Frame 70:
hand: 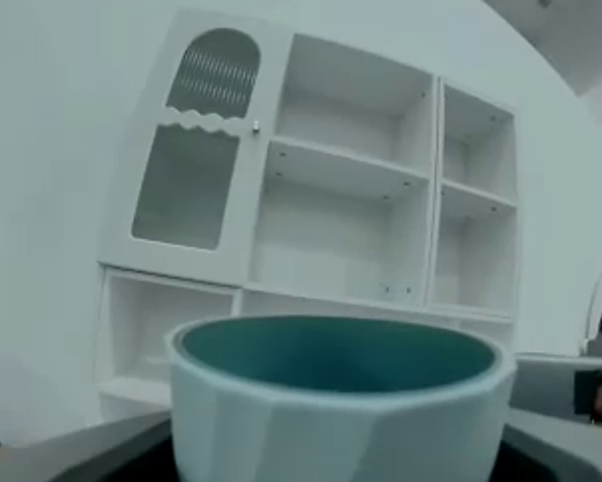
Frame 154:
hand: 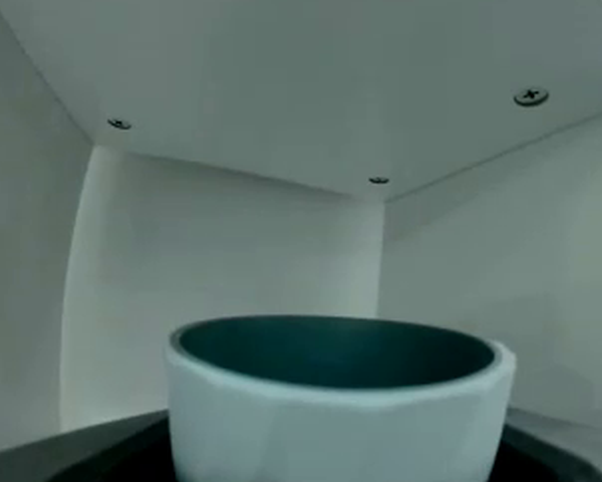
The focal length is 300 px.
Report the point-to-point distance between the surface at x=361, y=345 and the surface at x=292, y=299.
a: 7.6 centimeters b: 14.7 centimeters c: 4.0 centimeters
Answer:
b
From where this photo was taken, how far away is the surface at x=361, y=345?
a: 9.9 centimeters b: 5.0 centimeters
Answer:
a
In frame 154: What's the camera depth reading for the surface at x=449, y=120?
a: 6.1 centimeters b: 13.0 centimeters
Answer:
b
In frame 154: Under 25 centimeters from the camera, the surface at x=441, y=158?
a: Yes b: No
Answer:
a
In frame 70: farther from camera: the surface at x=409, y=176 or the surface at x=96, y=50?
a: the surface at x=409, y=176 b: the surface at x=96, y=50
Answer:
b
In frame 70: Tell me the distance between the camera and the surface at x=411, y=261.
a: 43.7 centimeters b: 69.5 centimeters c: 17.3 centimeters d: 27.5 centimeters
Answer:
b
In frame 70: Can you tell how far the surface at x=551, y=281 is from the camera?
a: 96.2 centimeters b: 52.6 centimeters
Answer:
a
